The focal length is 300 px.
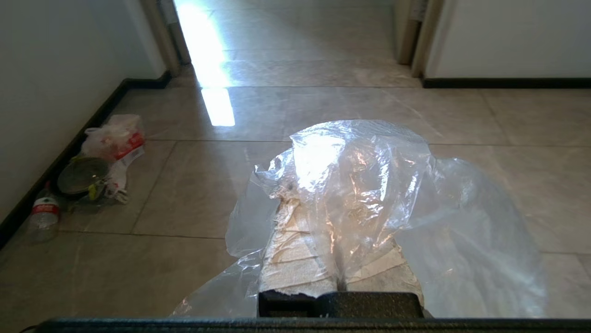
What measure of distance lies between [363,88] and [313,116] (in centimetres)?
30.3

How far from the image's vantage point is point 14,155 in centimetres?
89.7

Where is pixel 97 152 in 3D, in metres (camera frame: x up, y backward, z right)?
(0.053, -1.001, -0.674)

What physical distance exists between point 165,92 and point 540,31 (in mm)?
1569

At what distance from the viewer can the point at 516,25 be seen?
3.614 ft

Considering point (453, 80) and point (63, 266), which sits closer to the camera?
point (63, 266)

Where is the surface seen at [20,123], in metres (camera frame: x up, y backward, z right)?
(0.137, -0.913, -0.852)

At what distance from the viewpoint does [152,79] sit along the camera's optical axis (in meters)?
1.384

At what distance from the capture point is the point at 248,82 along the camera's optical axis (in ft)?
4.621

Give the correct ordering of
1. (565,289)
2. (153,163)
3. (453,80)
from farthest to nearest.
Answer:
(453,80), (153,163), (565,289)

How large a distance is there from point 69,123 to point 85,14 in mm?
429

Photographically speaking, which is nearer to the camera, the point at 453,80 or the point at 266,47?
the point at 453,80

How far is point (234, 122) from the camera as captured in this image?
1207 millimetres

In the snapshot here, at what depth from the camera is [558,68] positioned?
1.210 meters

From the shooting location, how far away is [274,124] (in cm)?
118.6

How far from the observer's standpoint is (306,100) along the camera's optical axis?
1.292 metres

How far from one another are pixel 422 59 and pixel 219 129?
932 millimetres

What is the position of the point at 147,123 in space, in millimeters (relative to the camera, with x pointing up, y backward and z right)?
(185, -1228, -617)

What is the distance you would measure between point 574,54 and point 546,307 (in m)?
1.047

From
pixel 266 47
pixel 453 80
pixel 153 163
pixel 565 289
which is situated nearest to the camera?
pixel 565 289

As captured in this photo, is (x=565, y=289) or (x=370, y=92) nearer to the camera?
(x=565, y=289)

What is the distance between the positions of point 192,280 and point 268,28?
1.575 meters

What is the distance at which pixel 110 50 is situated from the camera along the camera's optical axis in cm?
127.9
